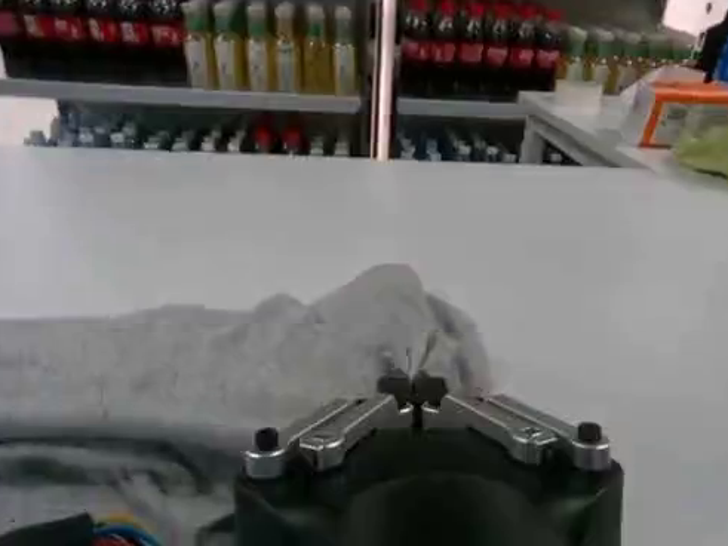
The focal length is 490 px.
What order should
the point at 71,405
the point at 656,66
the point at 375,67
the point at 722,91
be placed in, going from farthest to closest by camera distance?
1. the point at 656,66
2. the point at 375,67
3. the point at 722,91
4. the point at 71,405

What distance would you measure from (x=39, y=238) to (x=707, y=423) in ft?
1.57

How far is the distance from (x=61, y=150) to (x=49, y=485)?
1.612ft

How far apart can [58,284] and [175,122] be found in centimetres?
130.7

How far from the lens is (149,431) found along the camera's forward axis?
218 mm

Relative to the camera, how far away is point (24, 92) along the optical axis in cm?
125.4

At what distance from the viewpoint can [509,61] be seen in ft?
4.20

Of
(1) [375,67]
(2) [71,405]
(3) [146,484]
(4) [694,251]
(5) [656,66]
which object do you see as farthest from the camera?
(5) [656,66]

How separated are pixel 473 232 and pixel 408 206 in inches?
3.06

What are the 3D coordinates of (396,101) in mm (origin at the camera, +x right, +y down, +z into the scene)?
(82, -419, 1207)

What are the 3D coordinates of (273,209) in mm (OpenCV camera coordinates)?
(-84, -59, 469)

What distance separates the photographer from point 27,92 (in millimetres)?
1253

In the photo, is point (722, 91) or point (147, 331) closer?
point (147, 331)

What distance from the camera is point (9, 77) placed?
1247mm

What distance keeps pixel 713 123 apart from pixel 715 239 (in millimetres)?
404

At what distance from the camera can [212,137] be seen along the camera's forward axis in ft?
4.66

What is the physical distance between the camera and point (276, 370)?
262mm

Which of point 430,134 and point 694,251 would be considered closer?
point 694,251

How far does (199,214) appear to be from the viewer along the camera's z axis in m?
0.46

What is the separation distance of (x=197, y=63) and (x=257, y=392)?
1.21 meters

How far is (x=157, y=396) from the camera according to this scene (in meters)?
0.24

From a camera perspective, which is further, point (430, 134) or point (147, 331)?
point (430, 134)

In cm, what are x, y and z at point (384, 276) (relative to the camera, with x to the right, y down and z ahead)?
(1.4, 0.3, 32.2)
